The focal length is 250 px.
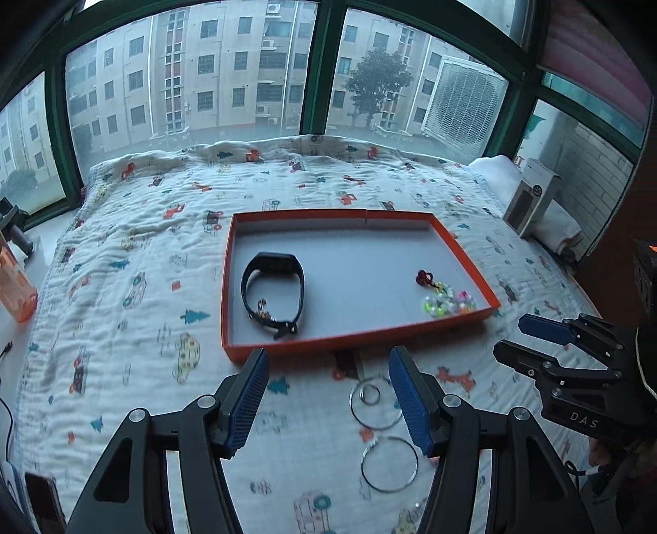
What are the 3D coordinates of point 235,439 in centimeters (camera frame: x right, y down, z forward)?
(-3.0, 4.9, 6.6)

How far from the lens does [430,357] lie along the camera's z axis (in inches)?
9.29

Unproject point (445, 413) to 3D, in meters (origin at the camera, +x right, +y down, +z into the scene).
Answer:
(0.039, 0.043, 0.070)

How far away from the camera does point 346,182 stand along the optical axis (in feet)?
1.46

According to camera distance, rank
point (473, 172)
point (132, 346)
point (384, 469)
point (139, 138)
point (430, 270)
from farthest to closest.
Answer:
point (473, 172) > point (139, 138) > point (430, 270) > point (132, 346) > point (384, 469)

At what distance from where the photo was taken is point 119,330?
19.7 cm

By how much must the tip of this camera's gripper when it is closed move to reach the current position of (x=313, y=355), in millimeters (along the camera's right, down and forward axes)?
(-14, 28, 92)

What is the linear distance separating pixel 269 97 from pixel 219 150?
156 millimetres

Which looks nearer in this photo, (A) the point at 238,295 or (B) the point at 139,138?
(A) the point at 238,295

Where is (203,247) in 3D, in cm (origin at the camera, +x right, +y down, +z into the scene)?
(-16.1, -4.9, 29.2)

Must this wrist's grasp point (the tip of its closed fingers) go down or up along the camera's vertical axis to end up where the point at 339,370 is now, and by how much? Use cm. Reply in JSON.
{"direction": "down", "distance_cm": 4.1}

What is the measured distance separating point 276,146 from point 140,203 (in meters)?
0.29

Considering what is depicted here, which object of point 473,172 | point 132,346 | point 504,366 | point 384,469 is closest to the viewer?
point 384,469

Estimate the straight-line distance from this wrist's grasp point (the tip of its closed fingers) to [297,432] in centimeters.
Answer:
9.6

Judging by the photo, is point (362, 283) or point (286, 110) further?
point (286, 110)

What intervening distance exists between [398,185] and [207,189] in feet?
1.21

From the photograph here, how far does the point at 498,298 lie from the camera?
310 mm

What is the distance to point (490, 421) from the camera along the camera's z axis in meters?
0.07

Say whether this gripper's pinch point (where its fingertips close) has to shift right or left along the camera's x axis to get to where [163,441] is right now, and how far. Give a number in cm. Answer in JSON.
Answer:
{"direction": "left", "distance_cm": 5.5}

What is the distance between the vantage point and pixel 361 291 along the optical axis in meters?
0.28

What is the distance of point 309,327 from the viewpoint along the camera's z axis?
0.24 meters

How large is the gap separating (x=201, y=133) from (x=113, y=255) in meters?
0.33

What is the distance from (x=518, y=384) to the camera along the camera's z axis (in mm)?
218

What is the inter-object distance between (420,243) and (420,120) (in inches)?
17.01

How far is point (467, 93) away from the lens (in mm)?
481

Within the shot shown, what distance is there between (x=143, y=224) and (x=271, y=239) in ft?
0.69

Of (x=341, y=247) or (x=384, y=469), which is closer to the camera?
(x=384, y=469)
